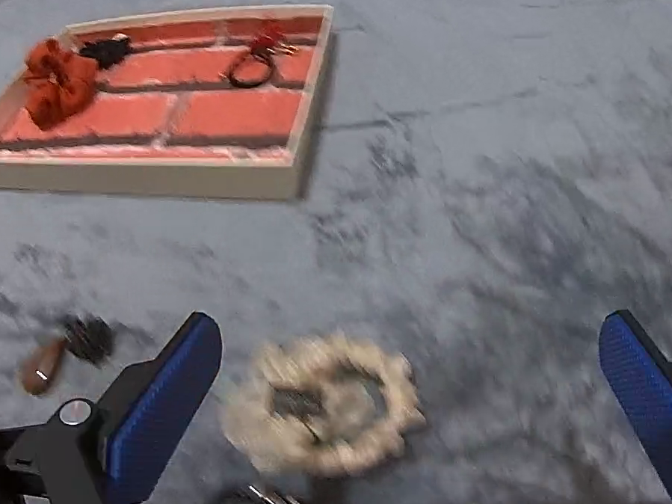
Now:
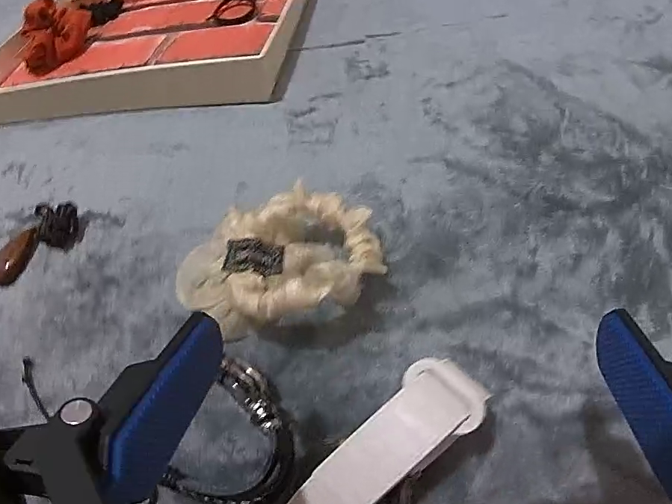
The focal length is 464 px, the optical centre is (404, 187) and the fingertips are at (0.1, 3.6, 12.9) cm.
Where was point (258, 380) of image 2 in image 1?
out of view
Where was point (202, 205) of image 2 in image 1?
[235, 326]
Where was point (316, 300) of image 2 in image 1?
[364, 461]
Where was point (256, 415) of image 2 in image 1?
out of view
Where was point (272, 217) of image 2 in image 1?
[315, 368]
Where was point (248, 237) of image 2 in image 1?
[292, 385]
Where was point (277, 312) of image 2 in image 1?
[329, 470]
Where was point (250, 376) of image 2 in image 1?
out of view
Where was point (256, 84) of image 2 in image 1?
[281, 185]
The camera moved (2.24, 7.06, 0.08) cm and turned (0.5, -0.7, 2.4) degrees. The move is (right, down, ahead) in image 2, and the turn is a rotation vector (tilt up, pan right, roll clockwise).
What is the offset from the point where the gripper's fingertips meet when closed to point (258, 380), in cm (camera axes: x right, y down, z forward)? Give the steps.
In image 1: out of view, so can't triangulate
Depth ≈ 15.6 cm
Right of the camera ≈ -5.5 cm
Down from the camera ≈ 7.2 cm
From the fingertips = (right, down, depth) − fingertips = (-5.5, 7.2, 15.6) − (0.1, 3.6, 12.9) = (-5.6, 3.6, 2.7) cm
Between the fingers? no
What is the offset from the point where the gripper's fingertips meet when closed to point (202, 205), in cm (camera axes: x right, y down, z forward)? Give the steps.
In image 1: (235, 326)
Lens distortion: too large to triangulate
Depth ≈ 22.8 cm
Right of the camera ≈ -10.7 cm
Down from the camera ≈ 0.9 cm
From the fingertips = (right, down, depth) − fingertips = (-10.7, 0.9, 22.8) − (0.1, 3.6, 12.9) = (-10.8, -2.7, 9.9) cm
Between the fingers? no
